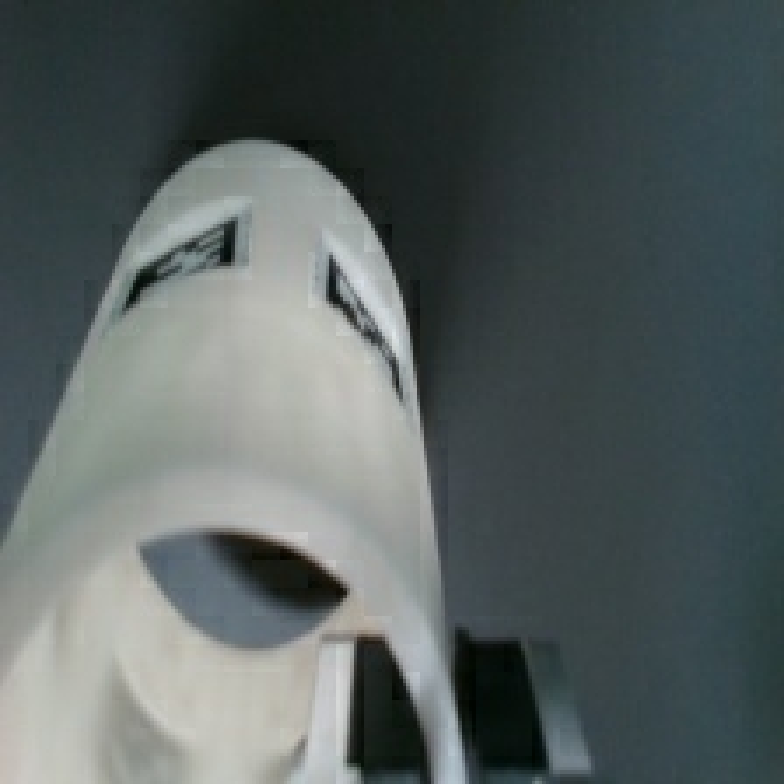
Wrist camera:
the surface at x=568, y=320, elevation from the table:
0.0 centimetres
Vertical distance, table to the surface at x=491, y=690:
7.6 centimetres
